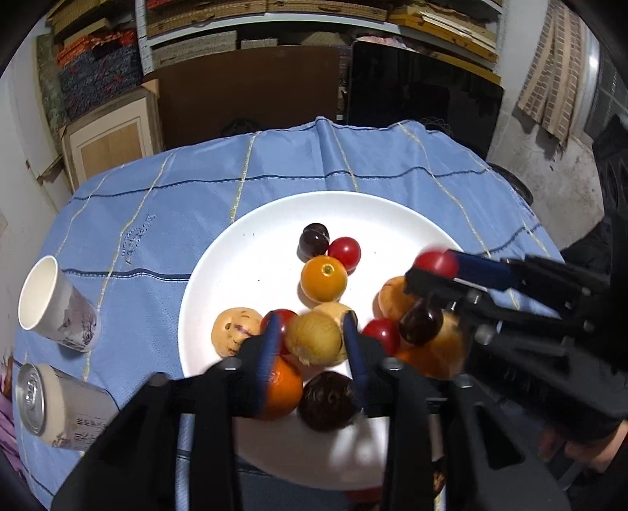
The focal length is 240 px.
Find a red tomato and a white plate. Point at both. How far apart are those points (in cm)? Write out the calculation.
Red tomato: at (345, 249), depth ≈ 20.0 cm
White plate: at (251, 267), depth ≈ 21.4 cm
Offset across the image ≈ 8.4 cm
Depth offset = 21.4 − 20.0 = 1.4 cm
Distance = √(offset across the image² + depth offset²) = √(8.4² + 1.4²) = 8.5 cm
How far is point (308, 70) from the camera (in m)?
0.824
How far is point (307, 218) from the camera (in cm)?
24.1
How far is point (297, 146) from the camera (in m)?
0.373
